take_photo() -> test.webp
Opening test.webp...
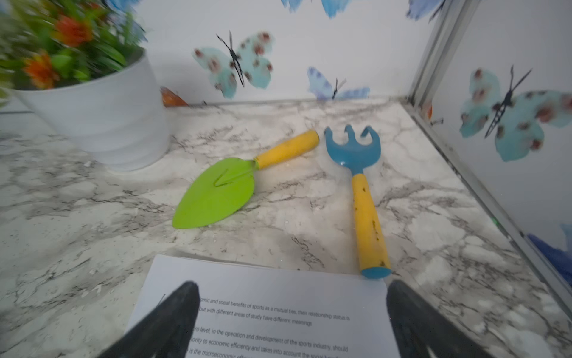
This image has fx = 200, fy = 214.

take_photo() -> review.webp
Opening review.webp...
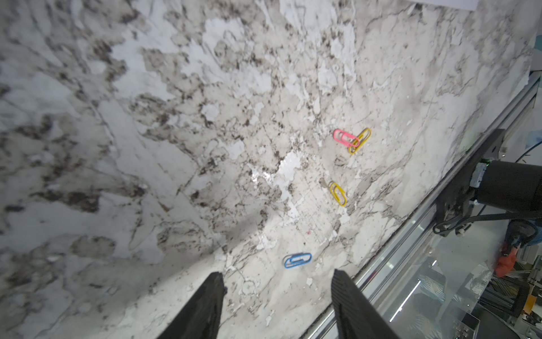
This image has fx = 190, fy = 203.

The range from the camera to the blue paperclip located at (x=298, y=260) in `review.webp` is 14.9 cm.
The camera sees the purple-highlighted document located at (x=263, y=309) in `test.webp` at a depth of 16.7 cm.
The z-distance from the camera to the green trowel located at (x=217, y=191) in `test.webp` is 21.9 cm.
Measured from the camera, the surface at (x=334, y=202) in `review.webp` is 15.6 cm away.
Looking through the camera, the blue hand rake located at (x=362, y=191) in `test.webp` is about 21.0 cm away.
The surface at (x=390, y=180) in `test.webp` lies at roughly 25.0 cm from the camera.
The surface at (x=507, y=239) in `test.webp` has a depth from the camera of 20.3 cm.
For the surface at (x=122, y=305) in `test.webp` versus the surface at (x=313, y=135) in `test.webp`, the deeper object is the surface at (x=313, y=135) in `test.webp`.
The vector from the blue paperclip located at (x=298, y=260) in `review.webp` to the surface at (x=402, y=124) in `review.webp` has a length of 15.2 cm.
